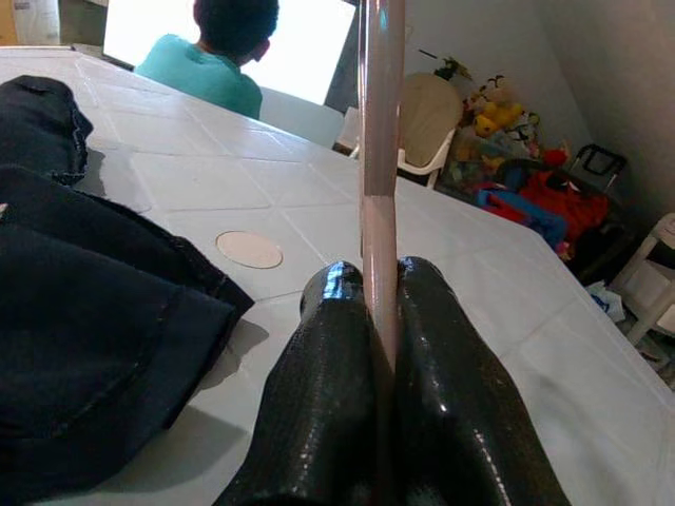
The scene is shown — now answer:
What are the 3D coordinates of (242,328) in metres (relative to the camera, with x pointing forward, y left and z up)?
(0.233, 0.052, -0.044)

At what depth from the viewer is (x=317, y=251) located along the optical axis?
0.34 metres

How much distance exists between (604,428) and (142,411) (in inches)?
11.72

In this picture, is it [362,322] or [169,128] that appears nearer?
[362,322]

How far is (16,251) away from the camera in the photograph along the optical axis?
0.479ft

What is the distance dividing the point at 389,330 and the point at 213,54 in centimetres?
102.1

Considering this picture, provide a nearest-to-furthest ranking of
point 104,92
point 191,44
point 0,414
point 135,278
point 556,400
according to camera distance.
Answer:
point 0,414
point 135,278
point 556,400
point 104,92
point 191,44

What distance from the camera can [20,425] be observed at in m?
0.13

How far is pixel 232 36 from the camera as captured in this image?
945 millimetres

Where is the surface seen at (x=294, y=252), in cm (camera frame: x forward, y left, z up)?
(32.8, 3.3, -0.3)

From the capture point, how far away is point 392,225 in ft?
0.29

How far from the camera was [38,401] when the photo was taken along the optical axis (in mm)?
137

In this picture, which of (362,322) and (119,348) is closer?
(362,322)

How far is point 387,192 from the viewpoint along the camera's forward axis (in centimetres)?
9.1

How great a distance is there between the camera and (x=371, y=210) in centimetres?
9.0

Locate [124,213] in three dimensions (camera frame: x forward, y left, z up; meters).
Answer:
(0.216, 0.108, 0.018)

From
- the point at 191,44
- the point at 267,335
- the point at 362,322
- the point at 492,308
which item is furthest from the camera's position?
the point at 191,44

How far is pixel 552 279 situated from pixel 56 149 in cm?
53.8

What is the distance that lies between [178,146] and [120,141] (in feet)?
0.19

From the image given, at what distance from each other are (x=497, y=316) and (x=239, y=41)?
0.86m

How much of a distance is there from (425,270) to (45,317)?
5.35 inches

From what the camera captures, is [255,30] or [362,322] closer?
[362,322]

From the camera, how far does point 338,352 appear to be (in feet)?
0.20
